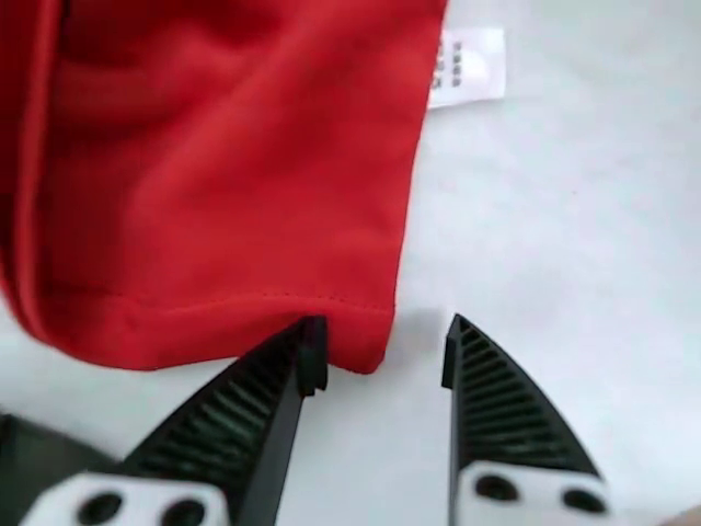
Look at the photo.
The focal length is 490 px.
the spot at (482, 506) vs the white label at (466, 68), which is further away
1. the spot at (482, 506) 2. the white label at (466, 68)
2.
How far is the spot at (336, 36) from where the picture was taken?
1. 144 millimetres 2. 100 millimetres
2.
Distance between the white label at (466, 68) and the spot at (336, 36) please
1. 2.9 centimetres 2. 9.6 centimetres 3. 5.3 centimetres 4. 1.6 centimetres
1.
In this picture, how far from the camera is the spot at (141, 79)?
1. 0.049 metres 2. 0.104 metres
2.
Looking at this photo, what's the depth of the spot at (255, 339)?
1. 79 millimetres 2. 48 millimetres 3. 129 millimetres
3.
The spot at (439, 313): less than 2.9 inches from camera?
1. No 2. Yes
1.
